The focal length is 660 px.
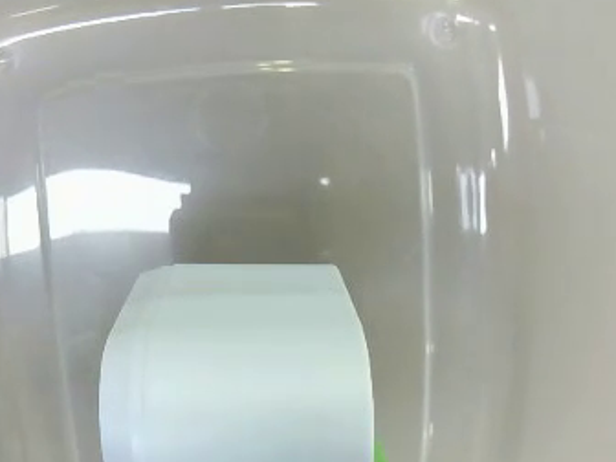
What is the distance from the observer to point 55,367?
0.641 feet

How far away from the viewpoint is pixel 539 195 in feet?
0.643

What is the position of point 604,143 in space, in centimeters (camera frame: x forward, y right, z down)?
(16.2, 7.8, -2.3)

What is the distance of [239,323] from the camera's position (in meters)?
0.108

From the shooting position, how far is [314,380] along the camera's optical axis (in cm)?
10.0

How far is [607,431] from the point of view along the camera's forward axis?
0.195 meters

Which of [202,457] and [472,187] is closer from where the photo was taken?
[202,457]

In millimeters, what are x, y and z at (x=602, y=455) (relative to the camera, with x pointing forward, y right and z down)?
(204, 103, 74)

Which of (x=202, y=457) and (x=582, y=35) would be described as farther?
(x=582, y=35)

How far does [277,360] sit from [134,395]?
2.3 centimetres

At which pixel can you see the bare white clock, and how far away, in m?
(235, 461), 0.099 m

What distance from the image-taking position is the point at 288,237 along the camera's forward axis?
196mm

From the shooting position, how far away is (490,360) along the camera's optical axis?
212 millimetres

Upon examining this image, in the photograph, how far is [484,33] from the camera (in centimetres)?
19.1

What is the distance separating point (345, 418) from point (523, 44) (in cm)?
13.4

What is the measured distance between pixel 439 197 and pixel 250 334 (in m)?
0.110

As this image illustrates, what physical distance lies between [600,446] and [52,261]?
0.188 m

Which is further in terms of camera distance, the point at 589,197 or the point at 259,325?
the point at 589,197
